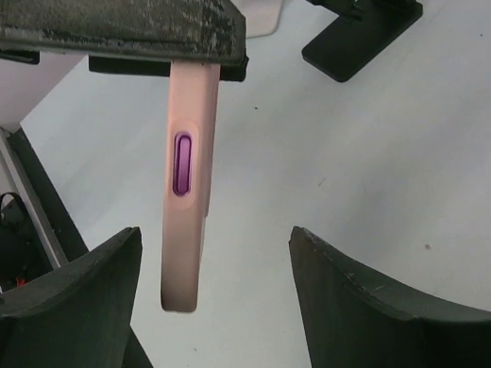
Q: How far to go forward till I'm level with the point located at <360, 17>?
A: roughly 26.4 cm
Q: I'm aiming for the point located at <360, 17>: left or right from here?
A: right
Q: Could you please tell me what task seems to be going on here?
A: The gripper seems to be approaching or positioning around a peach-coloured strip below a dark bar.
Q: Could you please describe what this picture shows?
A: A peach-coloured strip with a purple oval on it extends down from a dark bar above a pale surface, with dark gripper fingers at the lower left and right.
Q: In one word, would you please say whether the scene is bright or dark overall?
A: Bright
